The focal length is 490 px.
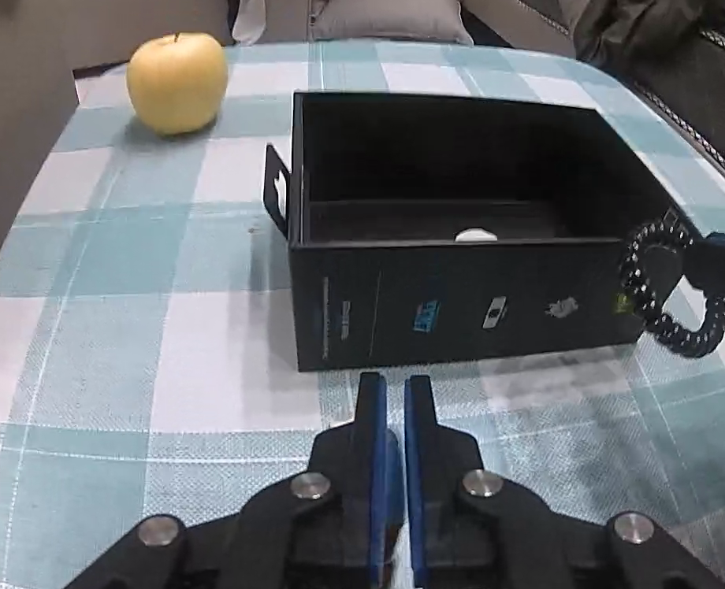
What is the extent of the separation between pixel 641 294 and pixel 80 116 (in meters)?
0.424

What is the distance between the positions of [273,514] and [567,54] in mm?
1153

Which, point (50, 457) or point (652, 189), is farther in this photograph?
point (652, 189)

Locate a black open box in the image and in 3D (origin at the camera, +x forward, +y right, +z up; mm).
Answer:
[469,303], at (182, 41, -4)

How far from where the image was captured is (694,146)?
64.0 cm

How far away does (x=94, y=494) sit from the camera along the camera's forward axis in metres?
0.158

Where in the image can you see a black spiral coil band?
(665, 287)

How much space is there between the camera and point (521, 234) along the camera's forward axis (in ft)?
0.898

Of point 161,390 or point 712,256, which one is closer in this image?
point 712,256

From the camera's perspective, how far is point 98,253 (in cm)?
24.4

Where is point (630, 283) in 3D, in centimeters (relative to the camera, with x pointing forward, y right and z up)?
(13.2, 8.1, 0.3)

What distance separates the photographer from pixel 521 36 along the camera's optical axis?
112.9 cm

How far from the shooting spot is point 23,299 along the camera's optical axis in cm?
21.7

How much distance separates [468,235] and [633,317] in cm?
10.3

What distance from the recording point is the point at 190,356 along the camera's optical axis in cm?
20.6

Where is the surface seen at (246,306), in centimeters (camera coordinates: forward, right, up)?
(22.7, -5.5, -0.6)

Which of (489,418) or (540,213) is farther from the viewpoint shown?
(540,213)

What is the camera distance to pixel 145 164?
0.302 metres

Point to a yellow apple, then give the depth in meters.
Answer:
(176,82), 0.284 meters

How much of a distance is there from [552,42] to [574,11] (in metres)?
0.259
